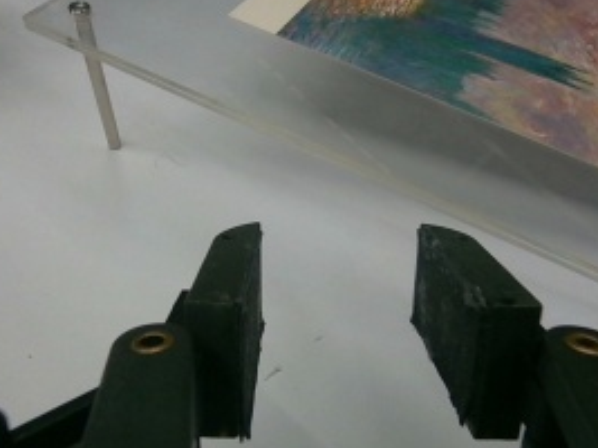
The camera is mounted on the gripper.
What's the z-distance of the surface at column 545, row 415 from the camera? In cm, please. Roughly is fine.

~7 centimeters

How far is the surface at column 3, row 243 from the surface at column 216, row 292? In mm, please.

~165 millimeters

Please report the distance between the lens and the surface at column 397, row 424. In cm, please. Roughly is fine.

~15 centimeters

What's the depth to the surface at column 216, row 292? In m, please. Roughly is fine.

~0.08 meters

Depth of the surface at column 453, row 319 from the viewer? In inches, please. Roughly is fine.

~3 inches

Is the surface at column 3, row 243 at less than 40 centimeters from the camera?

Yes

